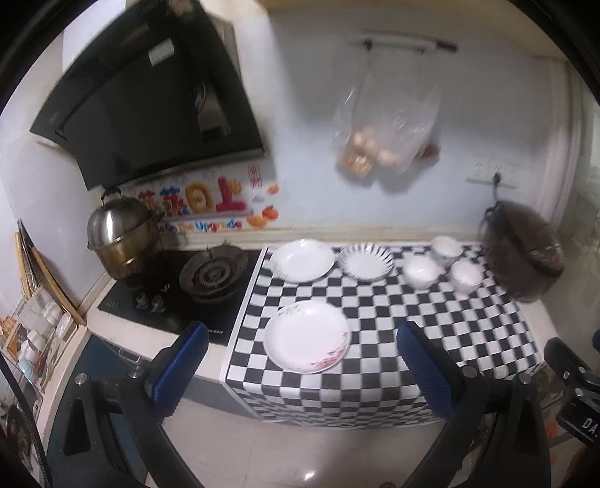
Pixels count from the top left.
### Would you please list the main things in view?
There are plates, bowls, a checkered covering, a gas stove, a metal pot, a range hood, a hanging plastic bag and gripper parts.

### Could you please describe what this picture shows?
A wide-angle view of a kitchen counter shows plates and bowls on a black-and-white checkered covering beside a gas stove with a metal pot, with robot gripper parts in the foreground.

### Which one is farther, camera-wise: the point at (x=281, y=444) or the point at (x=415, y=289)?
point at (x=281, y=444)

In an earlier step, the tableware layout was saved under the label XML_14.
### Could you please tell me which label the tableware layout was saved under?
The tableware layout was saved under the label XML_14.

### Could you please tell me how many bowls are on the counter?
Three bowls.

### The point at (x=144, y=345) from the checkered countertop at (x=394, y=320), distance in cm?
70.4

